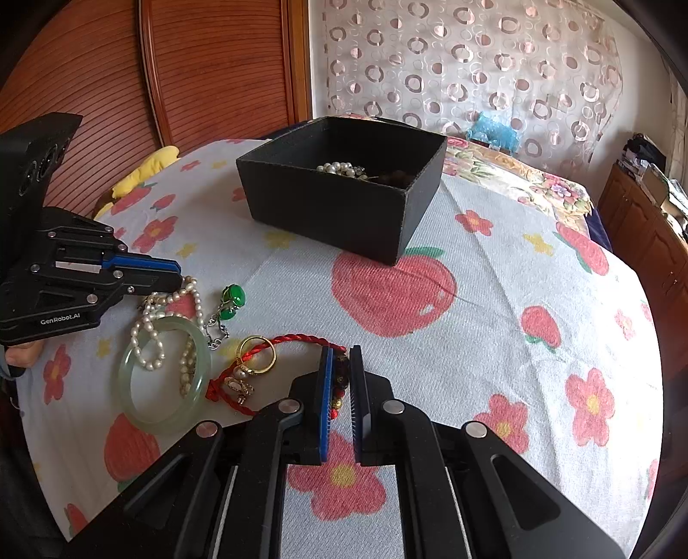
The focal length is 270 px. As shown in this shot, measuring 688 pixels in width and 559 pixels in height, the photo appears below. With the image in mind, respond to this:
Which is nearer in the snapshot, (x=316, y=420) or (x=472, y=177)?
(x=316, y=420)

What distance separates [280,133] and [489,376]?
1.202 m

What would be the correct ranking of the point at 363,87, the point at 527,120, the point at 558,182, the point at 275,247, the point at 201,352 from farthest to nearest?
the point at 363,87 → the point at 527,120 → the point at 558,182 → the point at 275,247 → the point at 201,352

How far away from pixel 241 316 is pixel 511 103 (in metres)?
2.094

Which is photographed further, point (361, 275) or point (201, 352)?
point (361, 275)

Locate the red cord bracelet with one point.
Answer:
(297, 340)

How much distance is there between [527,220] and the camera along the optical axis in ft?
0.684

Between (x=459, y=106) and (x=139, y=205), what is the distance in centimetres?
201.9

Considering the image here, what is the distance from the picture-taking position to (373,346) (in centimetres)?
13.5

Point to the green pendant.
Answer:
(232, 297)

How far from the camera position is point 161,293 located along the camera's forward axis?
0.508 ft

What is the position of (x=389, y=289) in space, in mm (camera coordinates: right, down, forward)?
(28, 0, 159)

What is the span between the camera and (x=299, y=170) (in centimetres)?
14.7

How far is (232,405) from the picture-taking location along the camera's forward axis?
11.3cm

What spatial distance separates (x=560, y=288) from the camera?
0.155m

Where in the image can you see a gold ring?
[258,357]

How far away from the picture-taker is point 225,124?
0.846 meters

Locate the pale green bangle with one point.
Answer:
(164, 374)

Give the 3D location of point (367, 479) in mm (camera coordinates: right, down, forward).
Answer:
(11, 82, 93)

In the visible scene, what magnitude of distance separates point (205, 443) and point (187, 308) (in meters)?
0.118

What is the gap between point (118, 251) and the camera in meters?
0.132
